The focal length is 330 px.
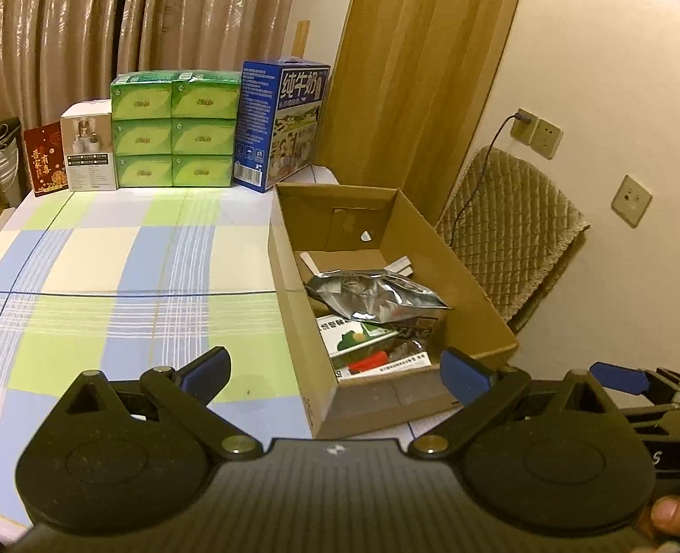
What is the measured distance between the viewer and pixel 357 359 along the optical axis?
1.215 feet

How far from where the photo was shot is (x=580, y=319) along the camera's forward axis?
0.642 m

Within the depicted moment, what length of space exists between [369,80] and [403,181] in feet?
1.128

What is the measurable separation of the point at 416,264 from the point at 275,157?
38.1cm

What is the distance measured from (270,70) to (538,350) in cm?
92.8

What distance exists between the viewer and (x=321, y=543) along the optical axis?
3.7cm

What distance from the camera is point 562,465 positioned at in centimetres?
4.5

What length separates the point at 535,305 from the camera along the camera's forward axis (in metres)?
0.760

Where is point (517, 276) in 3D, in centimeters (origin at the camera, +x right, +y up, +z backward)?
(44.4, -0.3, -73.6)

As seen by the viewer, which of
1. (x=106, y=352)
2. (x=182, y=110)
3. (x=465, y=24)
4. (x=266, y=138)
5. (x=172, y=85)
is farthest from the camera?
(x=465, y=24)

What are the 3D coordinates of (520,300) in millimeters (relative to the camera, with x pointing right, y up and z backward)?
(446, -61, -721)

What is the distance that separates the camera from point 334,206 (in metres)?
0.513

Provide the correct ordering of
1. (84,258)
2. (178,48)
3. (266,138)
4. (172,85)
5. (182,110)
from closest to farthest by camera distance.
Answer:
(84,258) → (172,85) → (182,110) → (266,138) → (178,48)

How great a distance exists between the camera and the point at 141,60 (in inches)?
39.68

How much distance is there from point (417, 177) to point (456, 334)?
0.693 m

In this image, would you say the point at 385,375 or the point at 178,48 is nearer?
the point at 385,375

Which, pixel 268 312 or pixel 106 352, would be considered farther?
pixel 268 312

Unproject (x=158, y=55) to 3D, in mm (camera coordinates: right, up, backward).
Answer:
(-814, 992, -1055)

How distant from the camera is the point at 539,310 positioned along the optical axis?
76.2 cm

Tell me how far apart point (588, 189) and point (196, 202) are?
0.881 meters

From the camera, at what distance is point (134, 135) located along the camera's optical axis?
1.690 ft

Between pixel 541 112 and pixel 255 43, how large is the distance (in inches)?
48.49

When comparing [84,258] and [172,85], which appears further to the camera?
[172,85]
